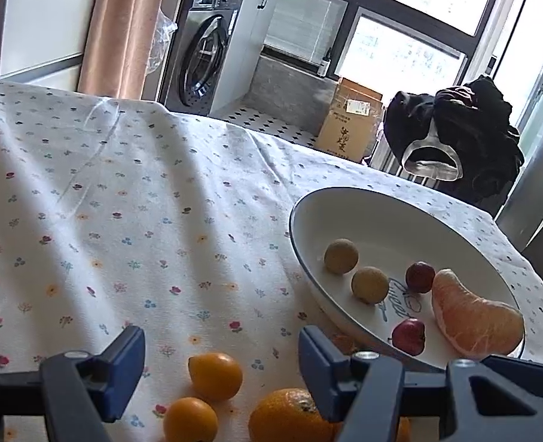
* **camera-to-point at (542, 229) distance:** 46.8in.
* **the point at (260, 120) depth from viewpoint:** 107.3in.
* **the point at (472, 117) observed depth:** 45.8in.
